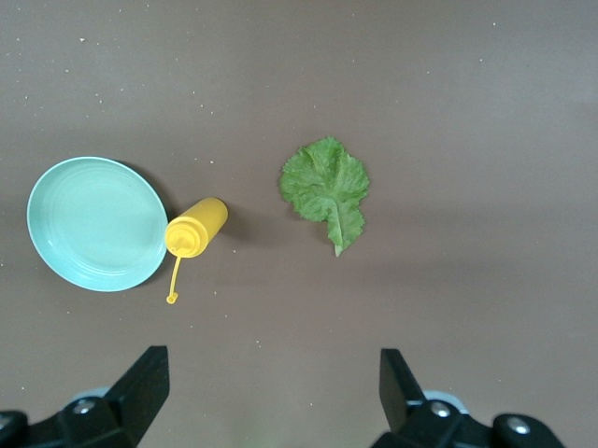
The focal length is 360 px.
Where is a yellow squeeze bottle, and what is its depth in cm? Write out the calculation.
Position in the image: (190, 232)
Opposite edges: (165, 233), (199, 254)
Span in the image = sqrt((199 - 165)**2 + (254 - 233)**2) = 40 px
Actual span ~ 4.2 cm
Distance = focal length * actual span / span in the image = 360 * 4.2 / 40 = 37.8 cm
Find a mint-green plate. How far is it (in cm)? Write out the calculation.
Position in the image: (96, 218)
Opposite edges: (97, 157), (97, 290)
Span in the image = 290 - 157 = 133 px
Actual span ~ 19.8 cm
Distance = focal length * actual span / span in the image = 360 * 19.8 / 133 = 53.6 cm
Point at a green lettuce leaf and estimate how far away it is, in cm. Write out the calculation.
Position in the image: (324, 181)
Opposite edges: (296, 153), (363, 224)
Span in the image = sqrt((363 - 296)**2 + (224 - 153)**2) = 98 px
Actual span ~ 14.3 cm
Distance = focal length * actual span / span in the image = 360 * 14.3 / 98 = 52.5 cm
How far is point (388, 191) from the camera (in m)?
0.53
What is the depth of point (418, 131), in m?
0.51
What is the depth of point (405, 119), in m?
0.50
